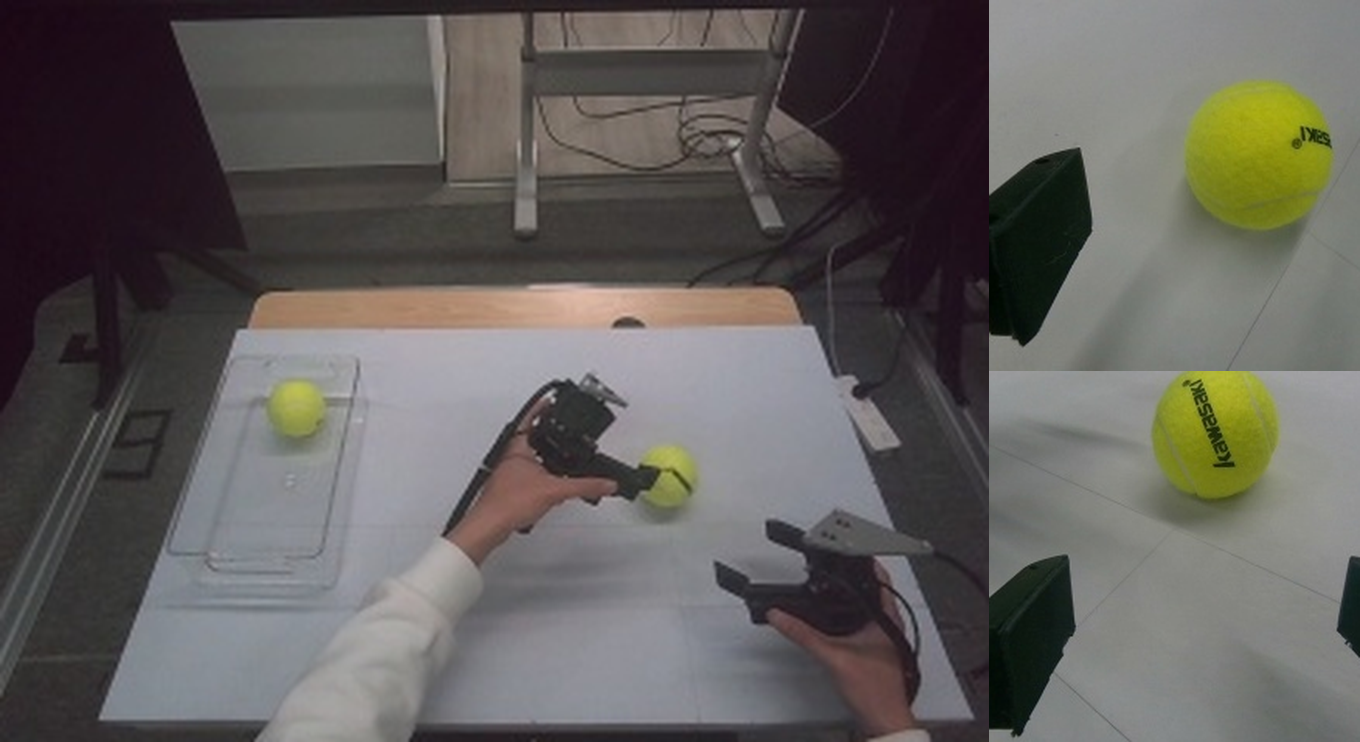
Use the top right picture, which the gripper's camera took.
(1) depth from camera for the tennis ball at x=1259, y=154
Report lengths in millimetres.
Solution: Around 135 millimetres
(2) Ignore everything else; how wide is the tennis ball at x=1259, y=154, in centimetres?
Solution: Around 6 centimetres
